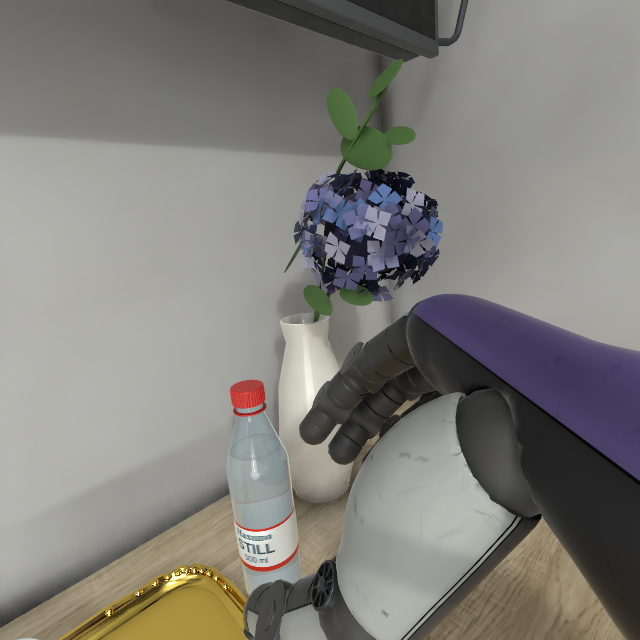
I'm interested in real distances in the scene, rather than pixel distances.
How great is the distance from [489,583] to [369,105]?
73.8 cm

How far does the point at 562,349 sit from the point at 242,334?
1.671 ft

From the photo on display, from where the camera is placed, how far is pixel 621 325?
548 millimetres

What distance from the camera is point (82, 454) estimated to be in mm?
457

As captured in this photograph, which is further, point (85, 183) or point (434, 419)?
point (85, 183)

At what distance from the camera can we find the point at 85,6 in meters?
0.413

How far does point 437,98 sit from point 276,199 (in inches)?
12.89

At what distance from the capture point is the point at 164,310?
1.655 feet

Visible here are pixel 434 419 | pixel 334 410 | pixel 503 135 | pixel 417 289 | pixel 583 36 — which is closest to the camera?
pixel 434 419

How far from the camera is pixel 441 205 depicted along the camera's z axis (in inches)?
27.53

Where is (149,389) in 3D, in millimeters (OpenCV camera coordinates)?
(-216, 88, 502)

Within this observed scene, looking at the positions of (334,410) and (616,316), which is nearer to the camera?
(334,410)

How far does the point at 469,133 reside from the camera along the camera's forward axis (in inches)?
25.09

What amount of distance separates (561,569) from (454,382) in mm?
404

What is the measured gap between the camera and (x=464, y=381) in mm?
141

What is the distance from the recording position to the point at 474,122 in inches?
24.73

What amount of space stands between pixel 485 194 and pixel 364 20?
0.330 metres

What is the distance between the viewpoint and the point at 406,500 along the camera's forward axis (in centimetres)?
12.1

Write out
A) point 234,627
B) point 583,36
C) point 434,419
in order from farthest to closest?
1. point 583,36
2. point 234,627
3. point 434,419

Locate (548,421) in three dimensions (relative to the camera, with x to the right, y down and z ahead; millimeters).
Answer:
(58, 26, 100)

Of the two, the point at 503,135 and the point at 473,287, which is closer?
the point at 503,135

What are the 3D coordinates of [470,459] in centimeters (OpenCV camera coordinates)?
(4.4, 4.1, 11.6)

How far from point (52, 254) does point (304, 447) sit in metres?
0.363
